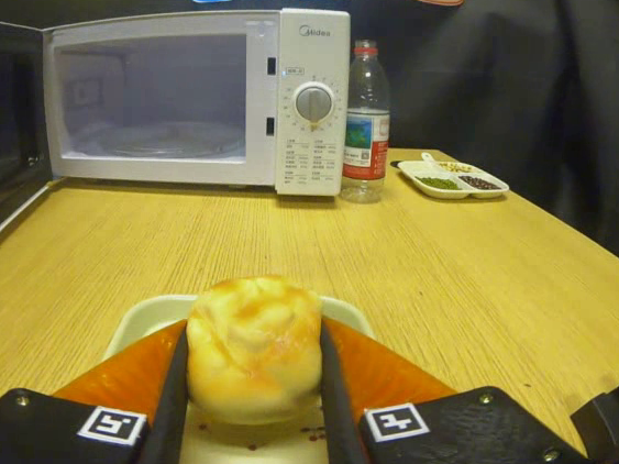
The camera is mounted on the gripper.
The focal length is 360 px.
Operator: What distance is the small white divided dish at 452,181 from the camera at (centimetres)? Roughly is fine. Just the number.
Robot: 52
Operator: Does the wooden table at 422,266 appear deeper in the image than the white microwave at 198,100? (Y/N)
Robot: N
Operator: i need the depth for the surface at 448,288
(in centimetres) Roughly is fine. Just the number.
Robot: 29
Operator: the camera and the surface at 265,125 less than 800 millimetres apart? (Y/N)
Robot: Y
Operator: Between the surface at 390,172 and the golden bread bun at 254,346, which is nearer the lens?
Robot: golden bread bun at 254,346
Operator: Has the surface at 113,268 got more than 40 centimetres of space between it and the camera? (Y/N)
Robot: N
